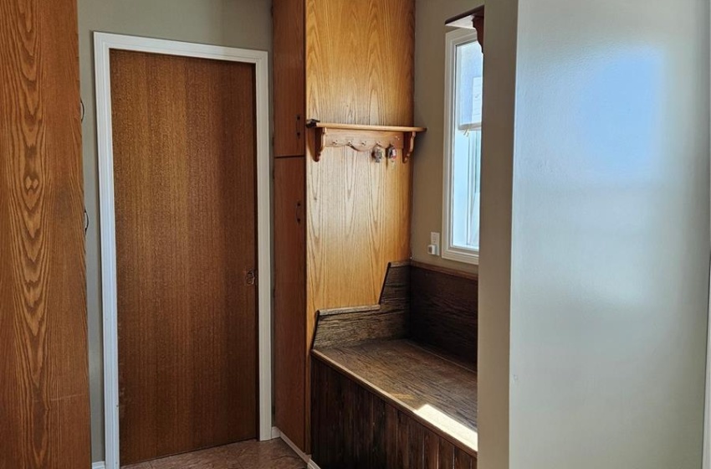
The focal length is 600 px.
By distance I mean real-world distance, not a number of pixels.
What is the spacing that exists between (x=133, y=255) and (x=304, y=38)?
57.5 inches

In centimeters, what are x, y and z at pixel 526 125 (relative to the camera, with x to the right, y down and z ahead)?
(43, -28, 152)

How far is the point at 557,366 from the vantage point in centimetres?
166

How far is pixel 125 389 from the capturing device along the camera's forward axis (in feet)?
10.7

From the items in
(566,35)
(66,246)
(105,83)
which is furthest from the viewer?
(105,83)

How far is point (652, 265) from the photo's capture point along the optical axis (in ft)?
6.15

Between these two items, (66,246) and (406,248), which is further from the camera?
(406,248)

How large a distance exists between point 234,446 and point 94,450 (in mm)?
763

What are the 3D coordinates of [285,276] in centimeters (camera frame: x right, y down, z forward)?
(-39, 24, 338)

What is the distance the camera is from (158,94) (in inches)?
127

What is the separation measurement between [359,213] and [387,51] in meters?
0.88

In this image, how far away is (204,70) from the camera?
3.33 meters

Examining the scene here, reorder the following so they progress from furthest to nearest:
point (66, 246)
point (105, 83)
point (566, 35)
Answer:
point (105, 83)
point (66, 246)
point (566, 35)

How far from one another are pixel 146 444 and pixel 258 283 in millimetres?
1073

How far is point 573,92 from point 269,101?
216 centimetres

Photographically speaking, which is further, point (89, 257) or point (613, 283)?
point (89, 257)

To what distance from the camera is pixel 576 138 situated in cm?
163

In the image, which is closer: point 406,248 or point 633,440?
point 633,440

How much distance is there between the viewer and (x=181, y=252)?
3.35 m

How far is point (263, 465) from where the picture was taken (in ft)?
10.8

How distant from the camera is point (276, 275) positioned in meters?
3.50

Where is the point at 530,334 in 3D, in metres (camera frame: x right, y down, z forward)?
(0.46, 0.26, 1.58)

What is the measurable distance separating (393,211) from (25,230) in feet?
6.05
